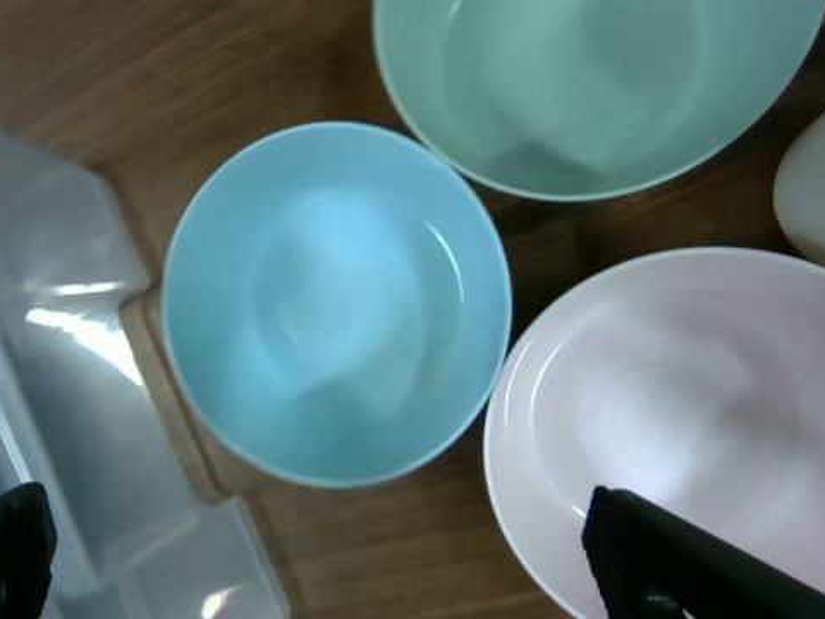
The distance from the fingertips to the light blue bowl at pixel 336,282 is 0.142 meters.
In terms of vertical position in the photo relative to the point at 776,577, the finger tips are further up.
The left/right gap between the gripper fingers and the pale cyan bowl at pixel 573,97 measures 0.087 meters to the right.
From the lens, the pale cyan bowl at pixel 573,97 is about 0.203 meters away.
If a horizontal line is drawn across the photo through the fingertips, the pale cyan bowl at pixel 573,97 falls above it.
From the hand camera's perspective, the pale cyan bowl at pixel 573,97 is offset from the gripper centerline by 0.057 meters up.
